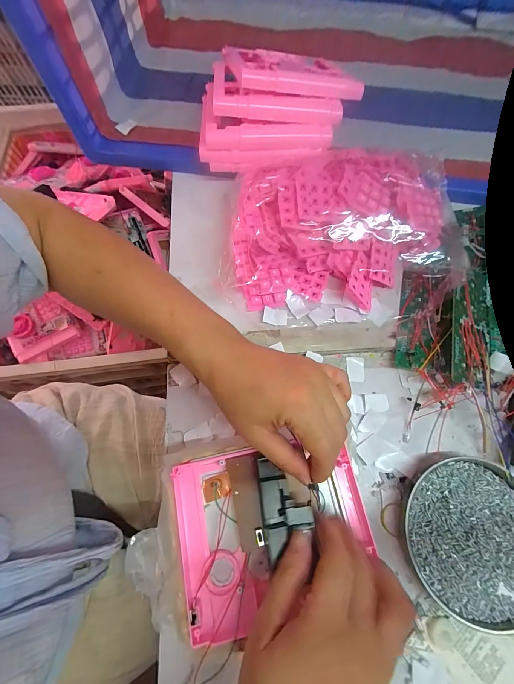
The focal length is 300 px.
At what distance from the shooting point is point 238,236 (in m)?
0.327

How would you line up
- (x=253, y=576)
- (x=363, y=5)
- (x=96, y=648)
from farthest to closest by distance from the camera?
1. (x=363, y=5)
2. (x=96, y=648)
3. (x=253, y=576)

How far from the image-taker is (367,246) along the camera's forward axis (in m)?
0.355

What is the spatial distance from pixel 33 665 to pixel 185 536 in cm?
11.9

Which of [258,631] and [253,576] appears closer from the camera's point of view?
[258,631]

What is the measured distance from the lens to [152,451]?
14.34 inches

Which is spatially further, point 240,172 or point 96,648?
point 240,172

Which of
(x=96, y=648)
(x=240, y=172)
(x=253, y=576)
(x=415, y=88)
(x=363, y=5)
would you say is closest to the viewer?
(x=253, y=576)

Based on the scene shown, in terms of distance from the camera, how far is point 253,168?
1.323ft

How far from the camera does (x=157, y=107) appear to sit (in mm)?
473

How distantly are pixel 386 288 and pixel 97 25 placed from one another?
1.674 feet

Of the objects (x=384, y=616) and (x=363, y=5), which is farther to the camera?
(x=363, y=5)

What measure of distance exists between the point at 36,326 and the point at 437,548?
0.751 meters

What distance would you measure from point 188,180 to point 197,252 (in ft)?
0.455

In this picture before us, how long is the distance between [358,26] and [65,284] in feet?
2.352

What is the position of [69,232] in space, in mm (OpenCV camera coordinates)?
(-161, -94, 255)

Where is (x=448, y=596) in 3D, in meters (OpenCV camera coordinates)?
(0.169, 0.224, 0.260)

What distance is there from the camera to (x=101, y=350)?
25.58 inches

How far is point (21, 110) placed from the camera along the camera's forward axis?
85.1 centimetres

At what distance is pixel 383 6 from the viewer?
54.0 centimetres

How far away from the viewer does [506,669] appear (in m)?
0.259

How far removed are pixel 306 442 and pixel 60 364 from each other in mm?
591

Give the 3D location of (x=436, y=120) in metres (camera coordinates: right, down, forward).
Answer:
(0.272, -0.336, 0.450)
